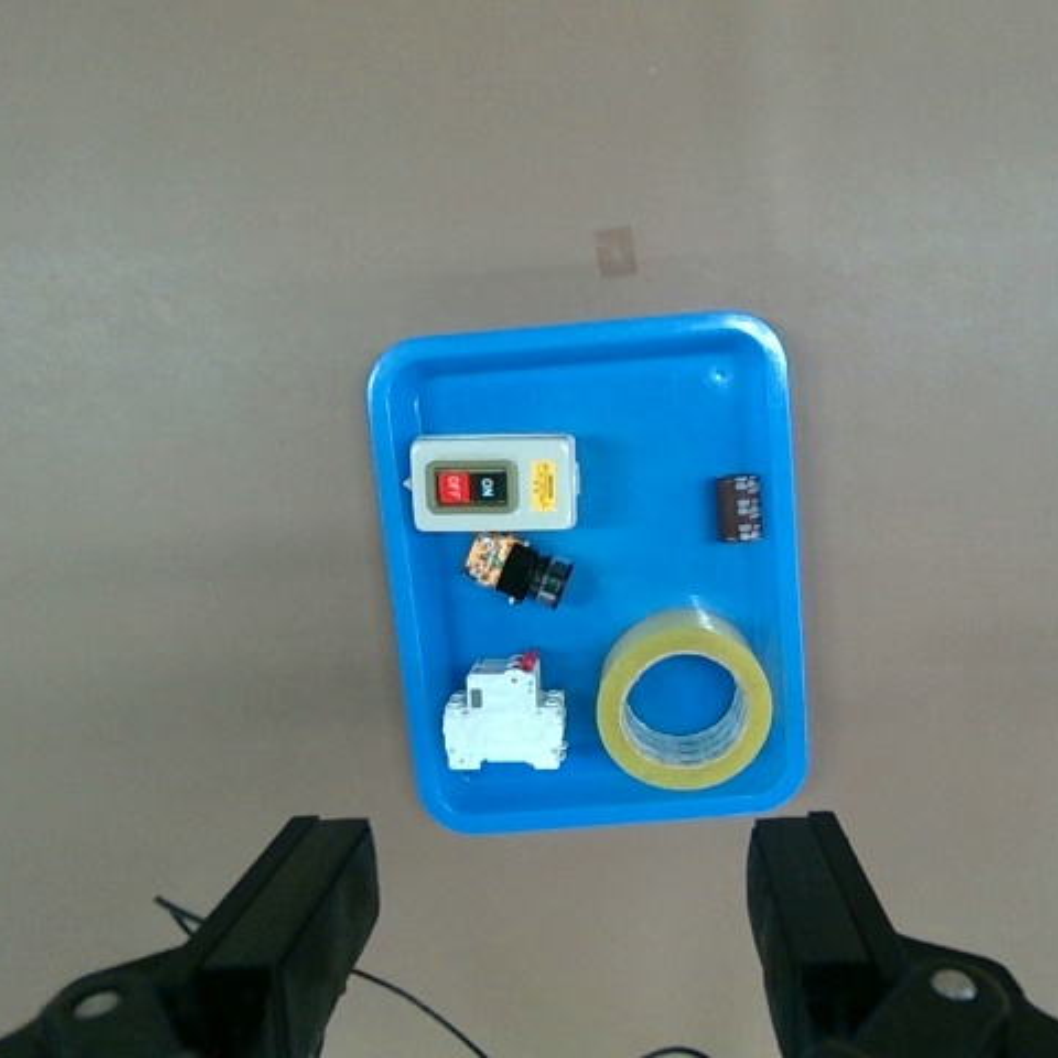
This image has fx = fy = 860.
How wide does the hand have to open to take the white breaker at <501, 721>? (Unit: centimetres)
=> Around 7.9 cm
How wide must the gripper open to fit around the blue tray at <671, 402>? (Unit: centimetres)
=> Around 26.2 cm
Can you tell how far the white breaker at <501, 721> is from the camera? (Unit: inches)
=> Around 22.1 in
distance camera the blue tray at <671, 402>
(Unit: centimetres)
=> Around 56.2 cm
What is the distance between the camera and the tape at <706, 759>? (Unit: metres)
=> Around 0.561 m
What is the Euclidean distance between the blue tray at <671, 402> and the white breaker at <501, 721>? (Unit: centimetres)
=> Around 23.8 cm
